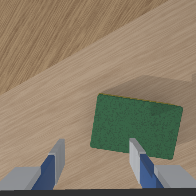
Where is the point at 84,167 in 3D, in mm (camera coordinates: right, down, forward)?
(-21, 108, 241)

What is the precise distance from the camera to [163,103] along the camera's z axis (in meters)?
0.198

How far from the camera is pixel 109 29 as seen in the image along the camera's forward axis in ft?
0.728

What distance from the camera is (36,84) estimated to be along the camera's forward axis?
230 millimetres

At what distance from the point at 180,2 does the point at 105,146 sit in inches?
8.79

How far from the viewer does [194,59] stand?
0.732ft

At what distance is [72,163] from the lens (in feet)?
0.789

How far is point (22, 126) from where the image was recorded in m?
0.237

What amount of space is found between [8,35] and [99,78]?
0.147 metres

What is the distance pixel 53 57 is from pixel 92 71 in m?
0.059

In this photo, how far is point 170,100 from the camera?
0.751 ft

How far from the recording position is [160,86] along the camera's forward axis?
227 mm

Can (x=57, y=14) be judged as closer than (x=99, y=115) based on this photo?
No

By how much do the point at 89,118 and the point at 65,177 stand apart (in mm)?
102

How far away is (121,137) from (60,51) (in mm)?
149

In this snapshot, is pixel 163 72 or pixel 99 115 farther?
pixel 163 72

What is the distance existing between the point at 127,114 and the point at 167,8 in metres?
0.159

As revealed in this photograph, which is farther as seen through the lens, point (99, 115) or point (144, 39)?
point (144, 39)

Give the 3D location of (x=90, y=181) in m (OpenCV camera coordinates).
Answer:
(-0.012, 0.131, 0.242)

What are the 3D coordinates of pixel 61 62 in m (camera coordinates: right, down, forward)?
(-0.054, -0.053, 0.227)

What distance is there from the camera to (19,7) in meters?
0.221
